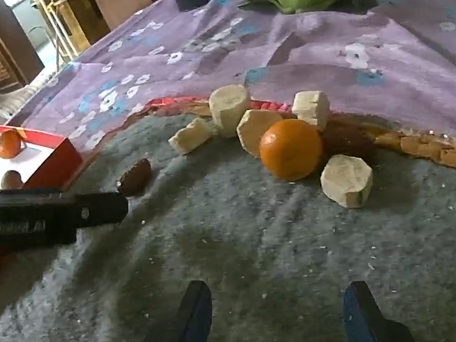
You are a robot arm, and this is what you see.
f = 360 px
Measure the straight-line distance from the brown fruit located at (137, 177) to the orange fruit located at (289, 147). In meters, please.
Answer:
0.109
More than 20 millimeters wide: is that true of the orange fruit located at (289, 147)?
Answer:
yes
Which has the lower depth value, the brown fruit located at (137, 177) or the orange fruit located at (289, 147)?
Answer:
orange fruit
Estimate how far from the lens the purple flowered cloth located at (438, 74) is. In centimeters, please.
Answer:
22.1
